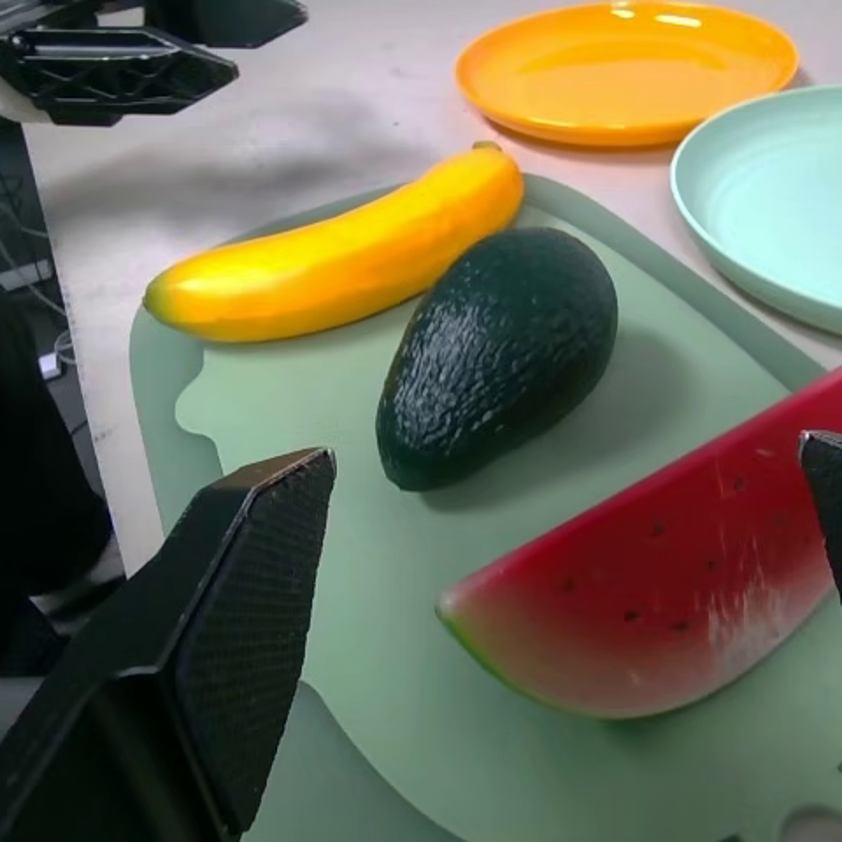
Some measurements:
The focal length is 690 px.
How long do you think the avocado at [497, 353] is? No need to be exact.
4 in
How far does the camera sit from the avocado at [497, 353]?
a. 4 in
b. 7 in
c. 16 in
d. 33 in
b
How broad is the avocado at [497, 353]?
a. 2 in
b. 4 in
a
I'd like the distance from the camera to the watermelon at [706, 560].
a. 6 in
b. 3 in
c. 1 in
a
